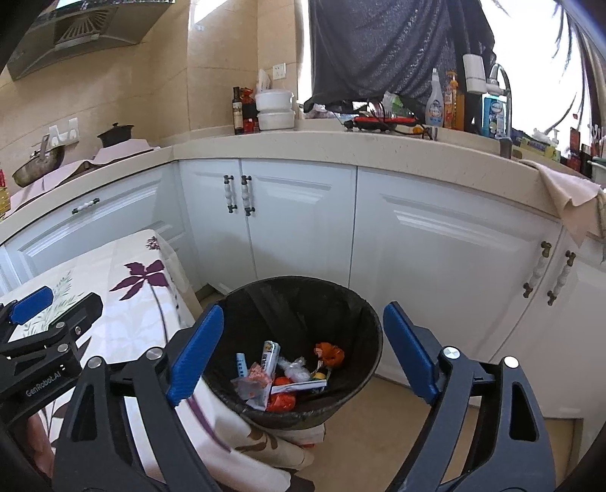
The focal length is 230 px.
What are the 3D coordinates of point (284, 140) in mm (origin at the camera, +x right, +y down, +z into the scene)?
(-42, -223, 466)

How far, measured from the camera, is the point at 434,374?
0.064 meters

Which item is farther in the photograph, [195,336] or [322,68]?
[322,68]

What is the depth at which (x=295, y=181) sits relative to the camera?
1.744 feet

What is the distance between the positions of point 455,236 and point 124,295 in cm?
56.8

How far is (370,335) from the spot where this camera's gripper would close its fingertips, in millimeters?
237

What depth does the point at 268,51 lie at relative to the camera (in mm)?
931

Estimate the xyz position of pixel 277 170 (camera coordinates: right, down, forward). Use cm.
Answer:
(-6.5, -17.8, 54.6)

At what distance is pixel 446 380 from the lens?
0.060 m

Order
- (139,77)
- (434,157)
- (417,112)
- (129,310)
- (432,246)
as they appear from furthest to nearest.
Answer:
1. (139,77)
2. (417,112)
3. (432,246)
4. (434,157)
5. (129,310)

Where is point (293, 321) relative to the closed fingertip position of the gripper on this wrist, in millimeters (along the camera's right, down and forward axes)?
(-23, 113, 306)

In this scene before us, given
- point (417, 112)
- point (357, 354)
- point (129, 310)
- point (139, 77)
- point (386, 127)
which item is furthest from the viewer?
point (139, 77)

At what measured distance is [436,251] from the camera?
1.324ft

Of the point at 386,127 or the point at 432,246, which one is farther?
the point at 386,127

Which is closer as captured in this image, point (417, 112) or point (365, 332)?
point (365, 332)

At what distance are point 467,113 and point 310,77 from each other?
2.573ft

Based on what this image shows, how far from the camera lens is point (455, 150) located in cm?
28.5

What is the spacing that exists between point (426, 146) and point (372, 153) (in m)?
0.097

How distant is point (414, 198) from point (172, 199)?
2.881 feet

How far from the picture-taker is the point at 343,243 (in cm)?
53.3

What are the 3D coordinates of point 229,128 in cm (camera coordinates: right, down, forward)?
(-36.8, -57.2, 100.9)

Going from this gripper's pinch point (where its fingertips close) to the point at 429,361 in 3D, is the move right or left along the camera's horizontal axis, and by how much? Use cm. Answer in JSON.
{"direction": "right", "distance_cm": 4.5}

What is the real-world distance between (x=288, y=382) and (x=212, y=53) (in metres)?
1.287

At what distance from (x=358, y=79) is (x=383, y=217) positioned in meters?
0.809

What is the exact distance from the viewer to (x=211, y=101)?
88.5 centimetres

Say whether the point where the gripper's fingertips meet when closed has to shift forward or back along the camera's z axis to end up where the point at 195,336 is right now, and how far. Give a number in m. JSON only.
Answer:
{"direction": "back", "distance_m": 0.044}

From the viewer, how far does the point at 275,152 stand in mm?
498
